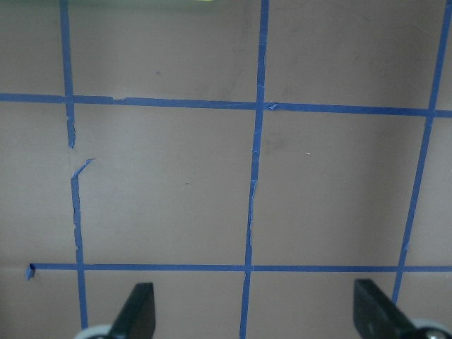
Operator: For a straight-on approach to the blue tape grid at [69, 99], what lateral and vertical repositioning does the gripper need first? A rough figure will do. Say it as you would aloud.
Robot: Twenty-one centimetres left, twelve centimetres up
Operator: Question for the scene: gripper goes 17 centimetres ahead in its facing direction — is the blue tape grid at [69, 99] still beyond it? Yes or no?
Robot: Yes
